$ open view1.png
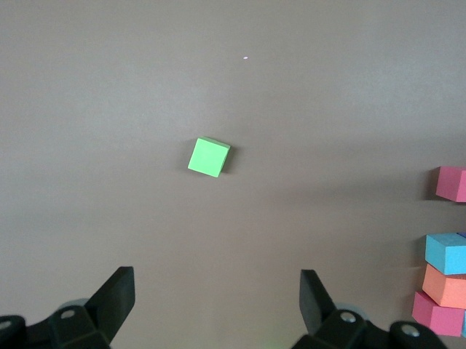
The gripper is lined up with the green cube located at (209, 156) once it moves 3.8 centimetres to the left and 6.9 centimetres up.
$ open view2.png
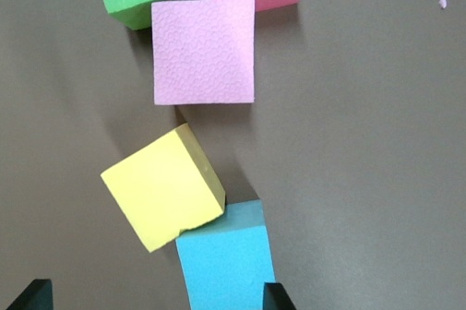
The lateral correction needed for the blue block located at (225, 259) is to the right.
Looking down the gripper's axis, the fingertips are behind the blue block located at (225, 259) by 6.8 centimetres.
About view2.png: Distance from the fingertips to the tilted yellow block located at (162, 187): 8.2 centimetres.
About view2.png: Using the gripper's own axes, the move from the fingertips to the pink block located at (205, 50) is 2.4 centimetres to the right, 12.5 centimetres up and 5.6 centimetres forward.
